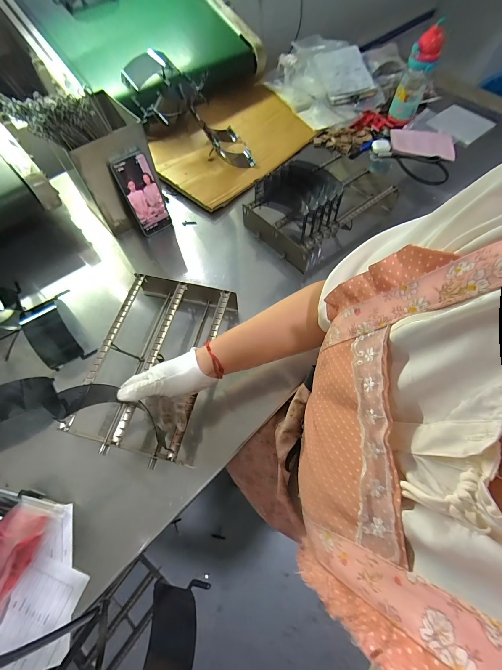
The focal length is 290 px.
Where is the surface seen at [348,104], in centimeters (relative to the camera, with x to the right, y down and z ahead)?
(31.3, -73.7, 91.7)

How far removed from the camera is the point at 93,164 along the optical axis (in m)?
0.547

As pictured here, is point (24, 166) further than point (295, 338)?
Yes

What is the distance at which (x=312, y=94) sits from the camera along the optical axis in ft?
3.033

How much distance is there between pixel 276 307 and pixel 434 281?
225 mm

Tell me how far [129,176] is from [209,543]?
122.2cm

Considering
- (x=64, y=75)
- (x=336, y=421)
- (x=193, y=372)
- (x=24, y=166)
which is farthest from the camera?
(x=64, y=75)

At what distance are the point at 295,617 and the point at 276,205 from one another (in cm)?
132.4

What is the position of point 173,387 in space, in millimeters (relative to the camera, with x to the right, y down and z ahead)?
(-100, 68, 372)

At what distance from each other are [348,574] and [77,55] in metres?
1.285

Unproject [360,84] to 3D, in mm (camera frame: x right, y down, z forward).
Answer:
(359, -818, 936)

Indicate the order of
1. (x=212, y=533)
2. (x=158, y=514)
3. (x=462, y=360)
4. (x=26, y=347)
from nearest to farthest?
(x=462, y=360) → (x=26, y=347) → (x=212, y=533) → (x=158, y=514)

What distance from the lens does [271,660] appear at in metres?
0.943

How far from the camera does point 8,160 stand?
0.610m

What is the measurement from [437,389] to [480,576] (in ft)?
0.343

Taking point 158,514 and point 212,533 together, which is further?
point 158,514

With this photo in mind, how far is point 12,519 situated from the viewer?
1.334 ft

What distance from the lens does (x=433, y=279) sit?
219 millimetres

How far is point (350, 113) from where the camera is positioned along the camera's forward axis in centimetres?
91.4

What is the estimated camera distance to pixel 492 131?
2.894 ft

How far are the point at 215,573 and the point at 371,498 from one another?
3.746 feet

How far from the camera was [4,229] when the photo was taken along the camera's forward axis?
0.609 m

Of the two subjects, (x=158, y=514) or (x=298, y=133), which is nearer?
(x=298, y=133)
